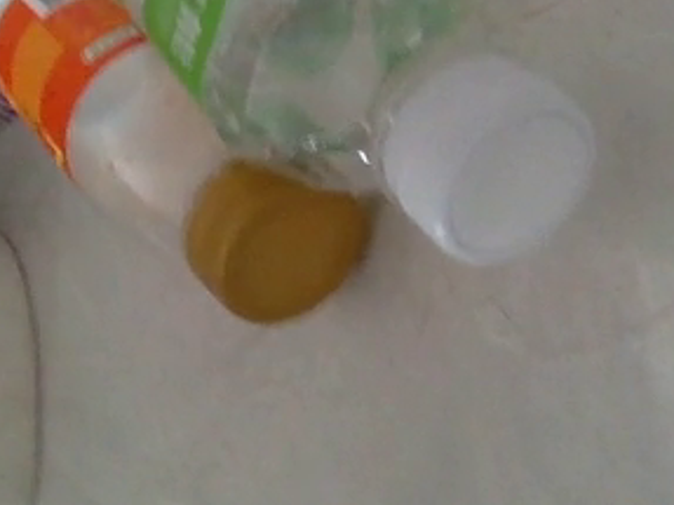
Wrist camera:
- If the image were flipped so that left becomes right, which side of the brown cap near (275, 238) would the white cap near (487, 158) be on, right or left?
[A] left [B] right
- [A] left
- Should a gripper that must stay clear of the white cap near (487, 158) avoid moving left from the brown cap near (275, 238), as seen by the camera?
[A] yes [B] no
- [B] no
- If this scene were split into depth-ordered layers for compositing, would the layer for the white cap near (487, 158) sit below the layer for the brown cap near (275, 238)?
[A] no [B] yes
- [A] no
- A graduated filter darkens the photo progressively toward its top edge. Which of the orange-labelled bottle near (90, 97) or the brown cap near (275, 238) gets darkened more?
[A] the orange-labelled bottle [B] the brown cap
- [A] the orange-labelled bottle
